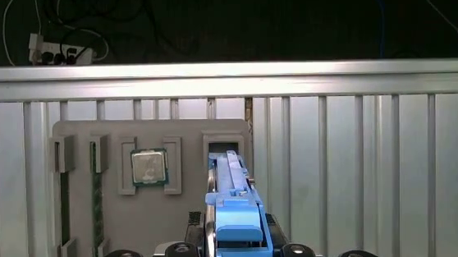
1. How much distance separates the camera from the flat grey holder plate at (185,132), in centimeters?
34.3cm
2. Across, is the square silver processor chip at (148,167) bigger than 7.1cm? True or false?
false
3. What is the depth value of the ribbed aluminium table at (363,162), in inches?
13.9in
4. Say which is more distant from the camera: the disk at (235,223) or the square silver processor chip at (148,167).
the square silver processor chip
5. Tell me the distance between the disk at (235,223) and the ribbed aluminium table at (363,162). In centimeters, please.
27.9cm
